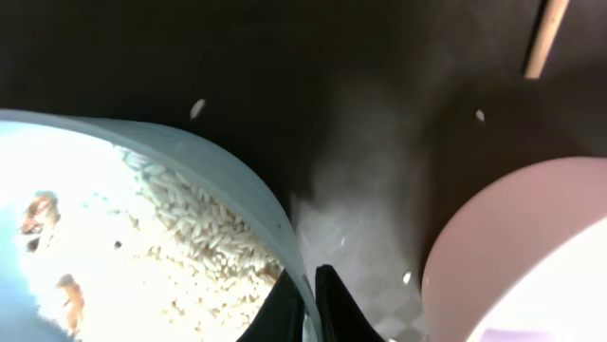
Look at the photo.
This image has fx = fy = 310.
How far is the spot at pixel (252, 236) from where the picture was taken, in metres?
0.102 metres.
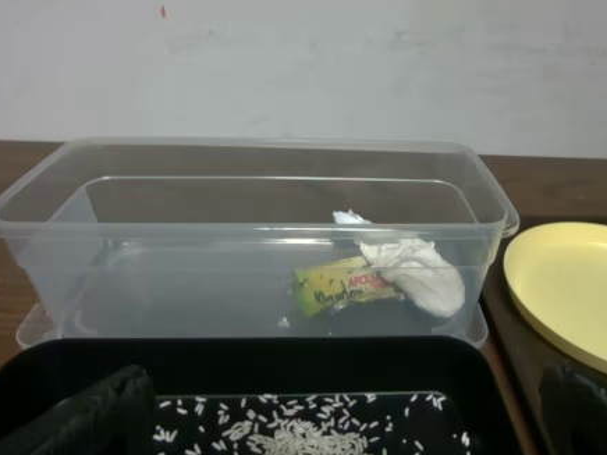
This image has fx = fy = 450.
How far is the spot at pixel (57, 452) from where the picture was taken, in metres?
0.071 metres.
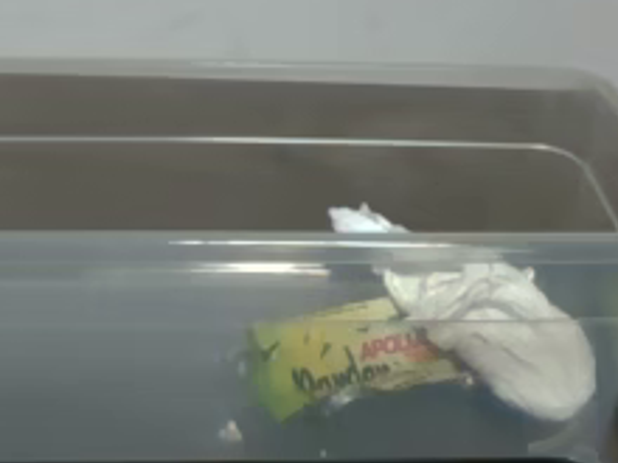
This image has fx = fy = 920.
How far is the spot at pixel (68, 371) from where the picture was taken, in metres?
0.290 metres.
